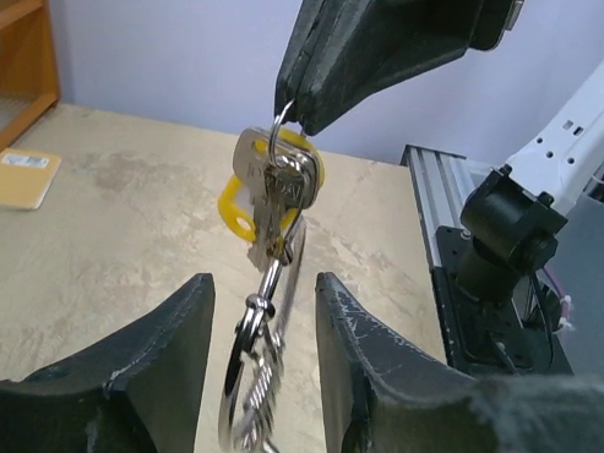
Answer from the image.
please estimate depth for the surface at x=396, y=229 about 62.4 cm
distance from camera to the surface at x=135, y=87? about 73.1 cm
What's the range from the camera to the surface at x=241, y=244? about 55.1 cm
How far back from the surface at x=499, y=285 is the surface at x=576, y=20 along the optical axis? about 12.2 cm
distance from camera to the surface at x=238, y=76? about 70.8 cm
